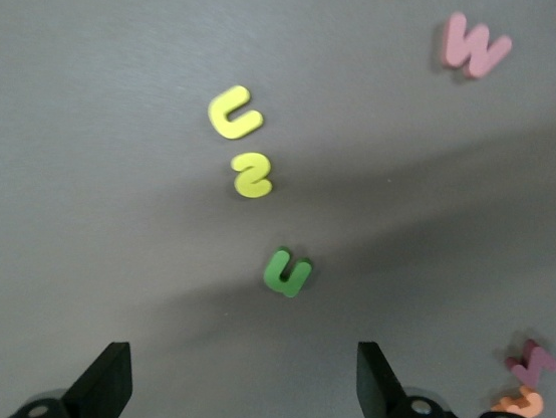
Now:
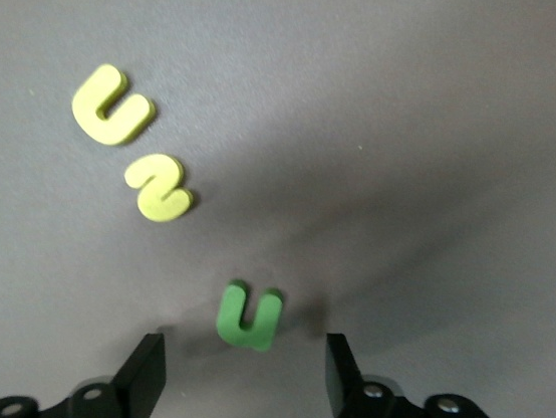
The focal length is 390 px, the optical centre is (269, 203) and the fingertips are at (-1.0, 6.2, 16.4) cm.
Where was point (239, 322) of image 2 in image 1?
[280, 274]
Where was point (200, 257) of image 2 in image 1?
[265, 226]
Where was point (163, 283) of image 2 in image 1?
[235, 238]
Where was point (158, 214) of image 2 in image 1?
[246, 192]
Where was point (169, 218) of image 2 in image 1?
[253, 196]
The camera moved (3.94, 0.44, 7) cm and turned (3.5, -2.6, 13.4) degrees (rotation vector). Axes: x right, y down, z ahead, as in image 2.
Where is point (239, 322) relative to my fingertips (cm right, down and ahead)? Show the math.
Same point in image 1: (280, 274)
Lens distortion: small
Corrected for the turn = (280, 274) rotated by (-3.5, 2.6, -13.4) degrees = (317, 292)
Parallax in x = 317 − 239 = 78 px
Pixels from centre = 317 − 269 = 48 px
Depth = (focal length × move right − pixels from centre × move ahead) ÷ parallax = (390 × 3.94 − 48 × 7) ÷ 78 = (1536.6 − 336) ÷ 78 = 1200.6 ÷ 78 = 15.4 cm
Right of the camera = (x − centre x) × depth ÷ focal length = (239 − 269) × 15.4 ÷ 390 = -1.2 cm
Down from the camera = (y − centre y) × depth ÷ focal length = (322 − 203) × 15.4 ÷ 390 = 4.7 cm
From the fingertips = (right, down, depth) − fingertips = (-1.2, 4.7, 15.4) − (-1.0, 6.2, 16.4) = (-0.2, -1.5, -1.0) cm
Is that point where the fingertips would close? maybe
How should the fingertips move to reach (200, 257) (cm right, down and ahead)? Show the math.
Same point in image 1: (265, 226)
Lens distortion: small
Corrected for the turn = (265, 226) rotated by (-3.5, 2.6, -13.4) degrees = (291, 248)
Parallax in x = 291 − 200 = 91 px
Pixels from centre = 291 − 269 = 22 px
Depth = (focal length × move right − pixels from centre × move ahead) ÷ parallax = (390 × 3.94 − 22 × 7) ÷ 91 = (1536.6 − 154) ÷ 91 = 1382.6 ÷ 91 = 15.2 cm
Right of the camera = (x − centre x) × depth ÷ focal length = (200 − 269) × 15.2 ÷ 390 = -2.7 cm
Down from the camera = (y − centre y) × depth ÷ focal length = (257 − 203) × 15.2 ÷ 390 = 2.1 cm
From the fingertips = (right, down, depth) − fingertips = (-2.7, 2.1, 15.2) − (-1.0, 6.2, 16.4) = (-1.7, -4.1, -1.2) cm
Is that point where the fingertips would close? no
